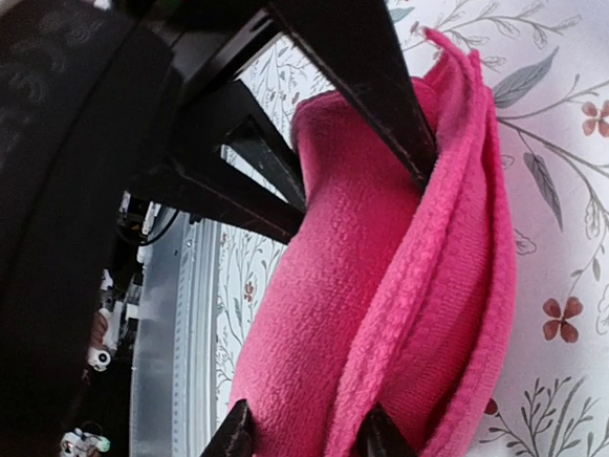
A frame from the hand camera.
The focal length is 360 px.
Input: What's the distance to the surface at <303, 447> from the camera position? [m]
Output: 0.070 m
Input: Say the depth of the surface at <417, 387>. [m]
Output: 0.081 m
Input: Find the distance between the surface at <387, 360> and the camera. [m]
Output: 0.074 m
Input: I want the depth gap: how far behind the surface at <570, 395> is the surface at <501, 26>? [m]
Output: 0.046 m
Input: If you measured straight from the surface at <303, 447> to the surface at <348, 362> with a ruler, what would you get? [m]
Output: 0.023 m
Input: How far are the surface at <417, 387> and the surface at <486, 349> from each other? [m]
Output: 0.021 m
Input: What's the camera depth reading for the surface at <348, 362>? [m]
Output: 0.078 m
